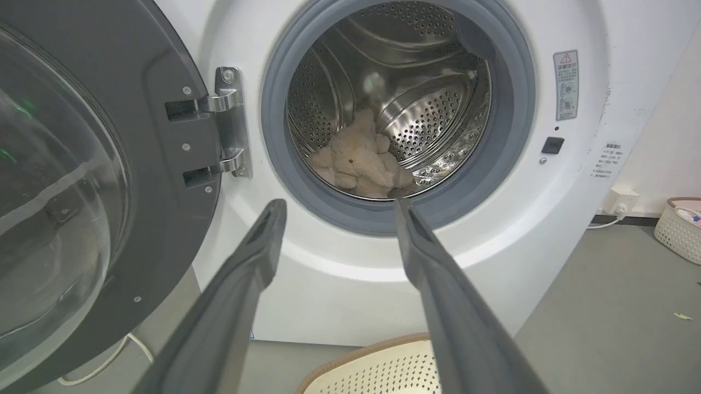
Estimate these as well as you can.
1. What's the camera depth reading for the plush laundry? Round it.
Depth: 58 cm.
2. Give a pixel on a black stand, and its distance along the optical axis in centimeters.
No black stand in view, so I can't say.
